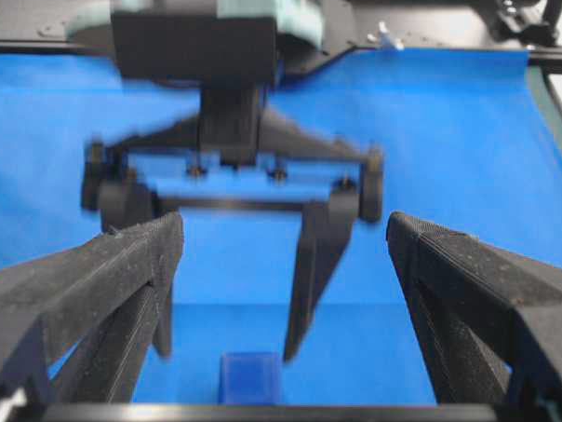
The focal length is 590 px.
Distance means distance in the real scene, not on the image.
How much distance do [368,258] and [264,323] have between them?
10.4 centimetres

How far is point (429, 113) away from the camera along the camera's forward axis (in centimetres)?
60.7

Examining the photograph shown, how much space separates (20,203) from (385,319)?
321mm

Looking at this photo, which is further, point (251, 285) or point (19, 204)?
point (19, 204)

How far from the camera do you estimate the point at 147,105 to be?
0.60 meters

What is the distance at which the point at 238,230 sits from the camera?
495 mm

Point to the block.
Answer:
[250, 377]

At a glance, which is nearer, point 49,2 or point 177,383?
point 177,383

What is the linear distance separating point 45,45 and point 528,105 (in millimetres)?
524

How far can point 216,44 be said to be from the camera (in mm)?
228

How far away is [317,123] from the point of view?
0.59 metres

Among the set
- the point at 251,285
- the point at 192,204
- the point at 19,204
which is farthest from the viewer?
the point at 19,204

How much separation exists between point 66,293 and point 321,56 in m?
0.56

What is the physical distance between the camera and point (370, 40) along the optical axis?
0.69 meters

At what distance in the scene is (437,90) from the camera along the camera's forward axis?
0.63 m

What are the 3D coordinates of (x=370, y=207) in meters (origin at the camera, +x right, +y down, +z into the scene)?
(0.042, -0.002, 0.280)

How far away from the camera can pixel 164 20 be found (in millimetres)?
223

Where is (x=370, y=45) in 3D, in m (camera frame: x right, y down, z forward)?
(0.100, -0.185, 0.660)
